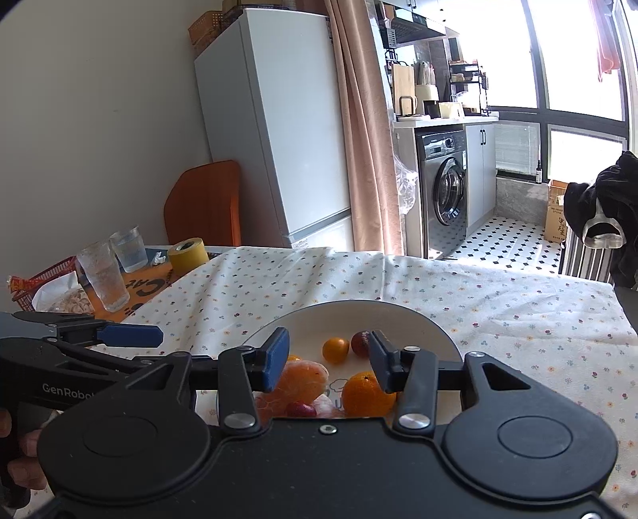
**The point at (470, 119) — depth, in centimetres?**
171.8

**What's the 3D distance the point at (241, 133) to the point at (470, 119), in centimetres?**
157.9

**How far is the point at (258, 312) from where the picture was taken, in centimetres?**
38.8

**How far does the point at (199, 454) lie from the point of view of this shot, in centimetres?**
4.3

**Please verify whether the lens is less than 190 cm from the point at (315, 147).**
yes

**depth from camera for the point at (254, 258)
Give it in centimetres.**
54.7

